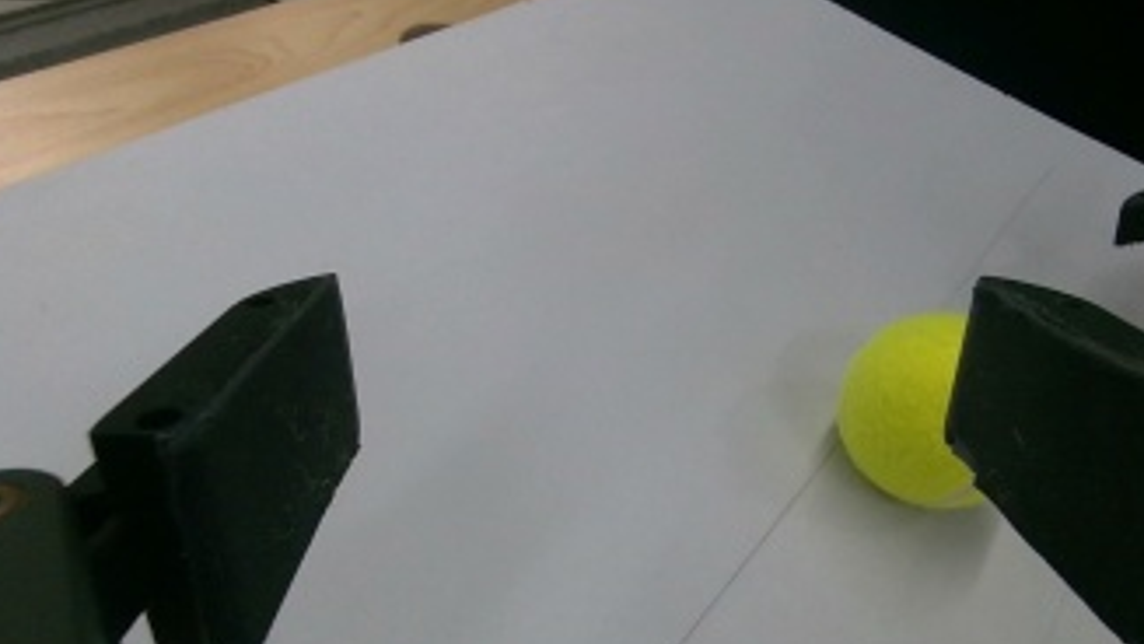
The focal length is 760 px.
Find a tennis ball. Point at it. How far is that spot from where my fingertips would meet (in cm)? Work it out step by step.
Where the fingertips would meet: at (638, 352), depth ≈ 10.8 cm
Tennis ball: at (900, 369), depth ≈ 24.1 cm
Forward = object depth - fingertip depth = 24.1 - 10.8 = 13.3 cm
Right of the fingertips ≈ 8.9 cm
Down from the fingertips ≈ -0.1 cm
Straight-line distance = sqrt(forward^2 + right^2 + down^2) = sqrt(13.3^2 + 8.9^2 + (-0.1)^2) = 16.0 cm
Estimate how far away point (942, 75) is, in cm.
50.9
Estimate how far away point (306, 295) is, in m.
0.091
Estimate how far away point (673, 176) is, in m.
0.373
